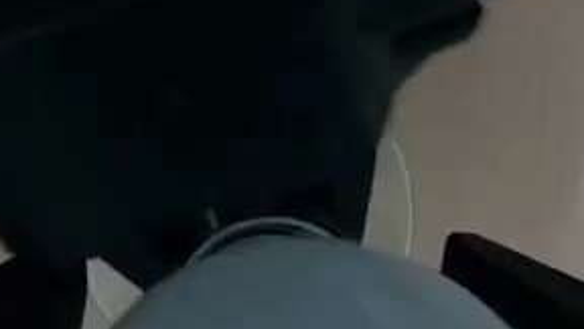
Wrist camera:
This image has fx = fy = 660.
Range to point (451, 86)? 21.4 cm
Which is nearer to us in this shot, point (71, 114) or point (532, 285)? Point (71, 114)
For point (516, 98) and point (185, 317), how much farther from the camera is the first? 14.7 cm
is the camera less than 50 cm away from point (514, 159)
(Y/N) Y
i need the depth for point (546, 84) 22.0 cm
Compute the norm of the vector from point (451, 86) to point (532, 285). 13.2 cm
